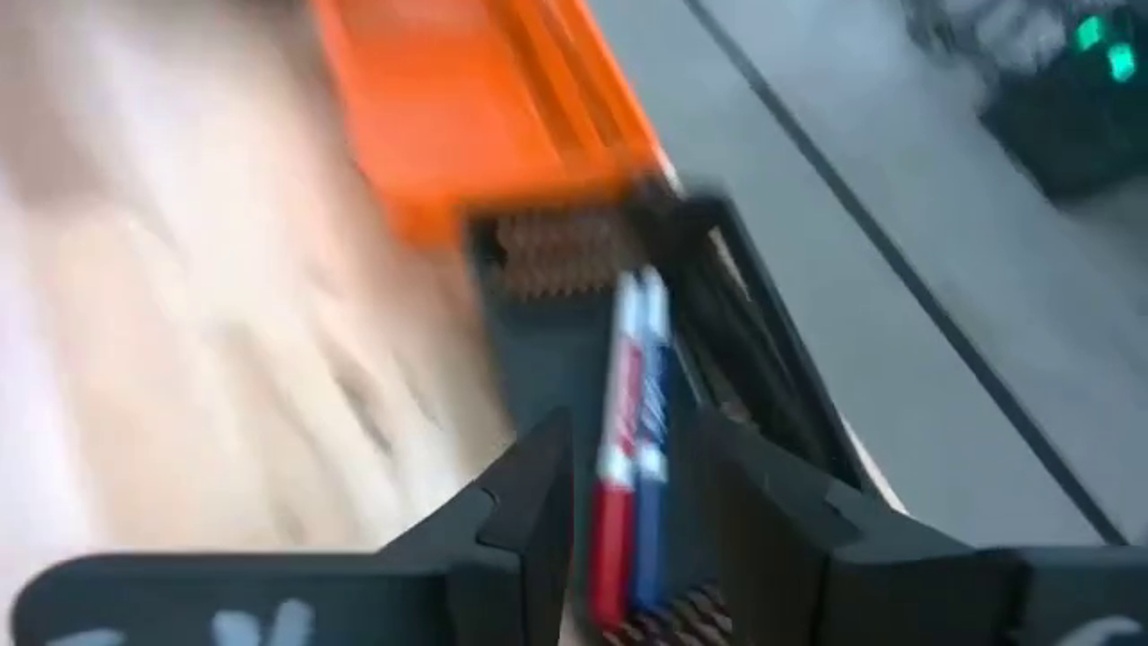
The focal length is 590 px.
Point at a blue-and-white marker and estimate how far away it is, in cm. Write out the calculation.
Position in the image: (655, 331)
Opposite edges: (647, 609), (656, 273)
Apparent size = √((656 − 647)² + (609 − 273)²) = 336 px
Real size ≈ 13.5 cm
Distance from the camera = focal length × real size ÷ apparent size = 590 × 13.5 ÷ 336 = 23.7 cm
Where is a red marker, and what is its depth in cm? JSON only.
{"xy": [612, 541], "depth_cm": 20.6}
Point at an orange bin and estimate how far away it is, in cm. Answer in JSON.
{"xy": [492, 113], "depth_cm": 28.2}
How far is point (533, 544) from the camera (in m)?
0.063
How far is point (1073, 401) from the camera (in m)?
1.646
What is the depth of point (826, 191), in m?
1.717
